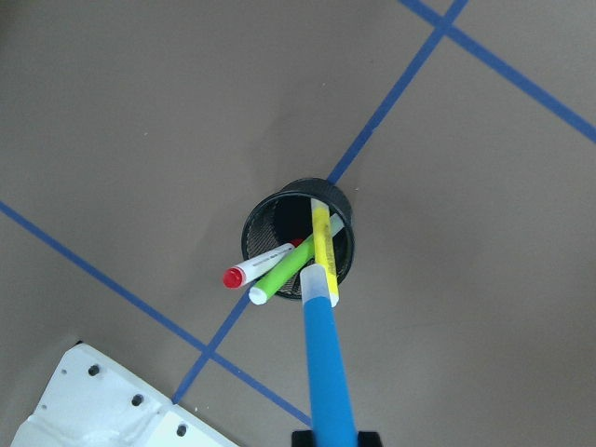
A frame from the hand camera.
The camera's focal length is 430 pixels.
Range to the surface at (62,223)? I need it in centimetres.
Roughly 47.0 centimetres from the viewpoint.
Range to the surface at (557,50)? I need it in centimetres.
Roughly 36.3 centimetres from the viewpoint.
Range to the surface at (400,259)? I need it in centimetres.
Roughly 42.4 centimetres from the viewpoint.
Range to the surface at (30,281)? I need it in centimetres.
Roughly 49.2 centimetres from the viewpoint.
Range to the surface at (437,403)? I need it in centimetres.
Roughly 45.2 centimetres from the viewpoint.
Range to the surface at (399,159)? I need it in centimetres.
Roughly 40.3 centimetres from the viewpoint.
